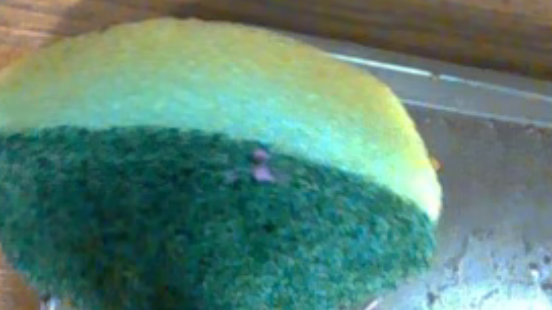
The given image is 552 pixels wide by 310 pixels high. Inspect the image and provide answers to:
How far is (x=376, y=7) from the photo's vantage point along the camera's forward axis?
0.680 feet

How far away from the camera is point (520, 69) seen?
0.227m

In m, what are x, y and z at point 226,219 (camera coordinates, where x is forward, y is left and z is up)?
(0.072, 0.006, -0.007)

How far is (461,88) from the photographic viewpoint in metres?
0.217

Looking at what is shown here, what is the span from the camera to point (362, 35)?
209 mm

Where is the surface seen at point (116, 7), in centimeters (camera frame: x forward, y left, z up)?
(18.6, 4.7, 4.3)

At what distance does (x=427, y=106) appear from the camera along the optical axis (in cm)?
22.0

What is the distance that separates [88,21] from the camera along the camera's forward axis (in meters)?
0.185

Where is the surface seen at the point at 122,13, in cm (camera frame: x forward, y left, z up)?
(18.7, 4.5, 4.2)

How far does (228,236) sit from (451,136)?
0.166 metres

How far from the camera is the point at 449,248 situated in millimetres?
238

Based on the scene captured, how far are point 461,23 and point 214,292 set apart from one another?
167 millimetres

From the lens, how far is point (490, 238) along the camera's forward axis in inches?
9.50

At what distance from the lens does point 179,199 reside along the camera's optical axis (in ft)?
0.232
